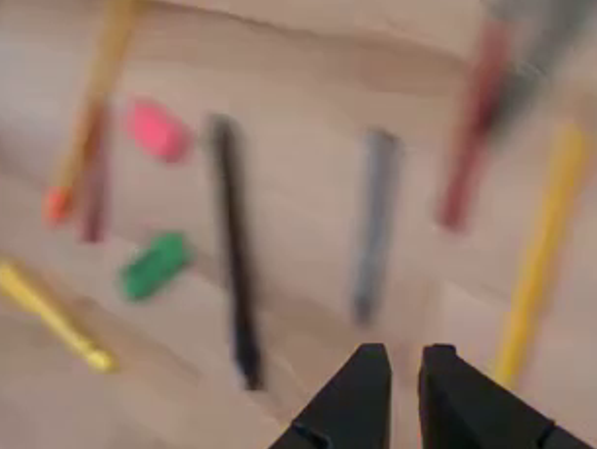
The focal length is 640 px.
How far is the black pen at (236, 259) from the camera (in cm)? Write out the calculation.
True span ≈ 14.6 cm
Endpoints: (222, 116), (250, 389)
Apparent span = √((250 − 222)² + (389 − 116)²) = 274 px
Depth = focal length × true span ÷ apparent span = 640 × 14.6 ÷ 274 = 34.1 cm
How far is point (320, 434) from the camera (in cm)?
7.2
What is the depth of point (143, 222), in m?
0.371
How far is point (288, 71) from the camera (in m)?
0.322
